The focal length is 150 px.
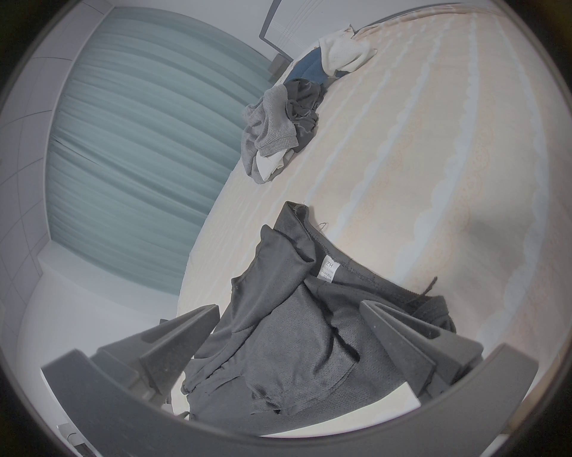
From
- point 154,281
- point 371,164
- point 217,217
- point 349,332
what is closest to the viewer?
point 349,332

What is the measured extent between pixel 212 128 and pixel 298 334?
64.21 inches

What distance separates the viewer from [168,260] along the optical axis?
5.749 ft

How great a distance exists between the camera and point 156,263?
170.0cm

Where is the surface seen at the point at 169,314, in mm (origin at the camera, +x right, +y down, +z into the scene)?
(-1773, 1298, 1833)

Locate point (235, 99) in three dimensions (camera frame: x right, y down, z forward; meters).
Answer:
(-0.458, -1.178, 1.109)

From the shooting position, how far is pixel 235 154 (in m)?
1.388

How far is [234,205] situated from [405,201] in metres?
0.542

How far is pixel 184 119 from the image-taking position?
1056mm

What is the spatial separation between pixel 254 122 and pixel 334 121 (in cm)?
16.8

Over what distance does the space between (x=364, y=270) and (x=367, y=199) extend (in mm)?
69

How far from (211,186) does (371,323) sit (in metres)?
1.700

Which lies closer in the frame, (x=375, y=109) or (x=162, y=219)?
(x=375, y=109)

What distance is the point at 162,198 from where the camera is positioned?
4.458 ft

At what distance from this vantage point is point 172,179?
1.302m

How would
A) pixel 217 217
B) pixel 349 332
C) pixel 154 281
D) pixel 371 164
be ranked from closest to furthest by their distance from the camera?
pixel 349 332 → pixel 371 164 → pixel 217 217 → pixel 154 281

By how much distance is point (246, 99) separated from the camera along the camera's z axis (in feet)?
3.743

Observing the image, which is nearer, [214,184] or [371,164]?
[371,164]

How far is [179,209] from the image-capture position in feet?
4.868

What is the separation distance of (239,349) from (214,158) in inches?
61.90

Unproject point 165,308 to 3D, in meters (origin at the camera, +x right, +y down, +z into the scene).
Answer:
(-1.852, 1.230, 1.853)

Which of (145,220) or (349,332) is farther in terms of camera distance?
(145,220)

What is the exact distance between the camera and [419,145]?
10.7 centimetres
